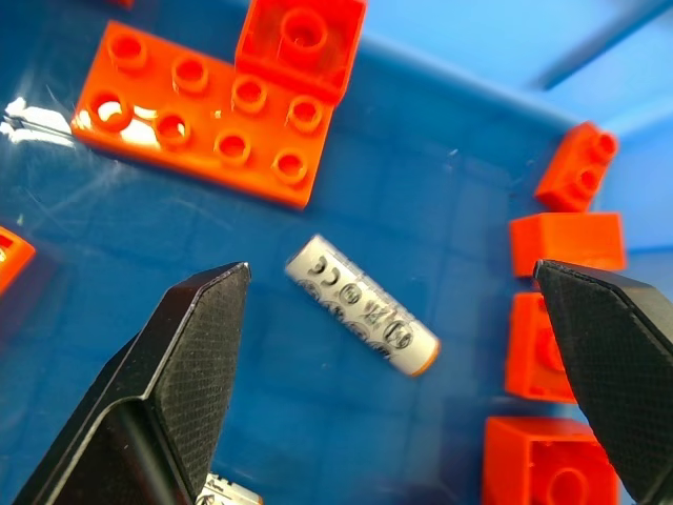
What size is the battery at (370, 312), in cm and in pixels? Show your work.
True span ≈ 5.1 cm
Endpoints: (300, 251), (430, 364)
Apparent span = √((430 - 300)² + (364 - 251)²) = 172 px
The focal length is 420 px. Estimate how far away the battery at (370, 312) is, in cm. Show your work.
Depth = focal length × true span / apparent span = 420 × 5.1 / 172 = 12.5 cm
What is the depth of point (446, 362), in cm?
13.0
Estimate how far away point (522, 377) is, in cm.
12.9
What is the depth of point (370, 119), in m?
0.129
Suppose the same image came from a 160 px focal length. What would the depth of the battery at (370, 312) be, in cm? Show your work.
Depth = focal length × true span / apparent span = 160 × 5.1 / 172 = 4.7 cm
